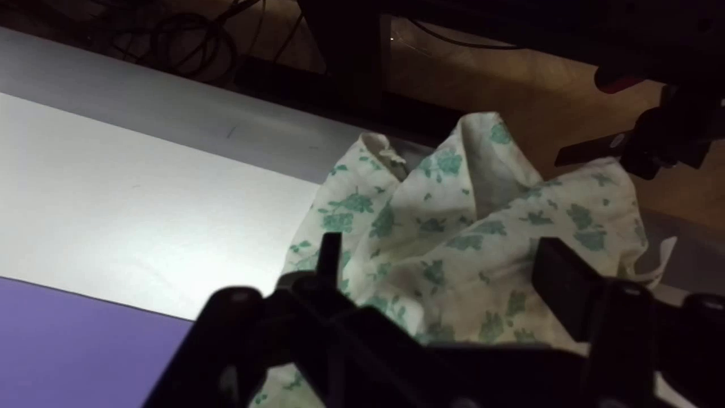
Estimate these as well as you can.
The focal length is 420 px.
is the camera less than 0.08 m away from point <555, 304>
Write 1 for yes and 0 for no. 0
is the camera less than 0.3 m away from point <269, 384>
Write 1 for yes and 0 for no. 1
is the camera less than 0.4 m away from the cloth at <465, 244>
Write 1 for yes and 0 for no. 1
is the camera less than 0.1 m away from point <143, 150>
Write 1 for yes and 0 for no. 0
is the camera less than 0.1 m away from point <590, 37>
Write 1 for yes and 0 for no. 0
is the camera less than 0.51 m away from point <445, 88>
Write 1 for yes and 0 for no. 0
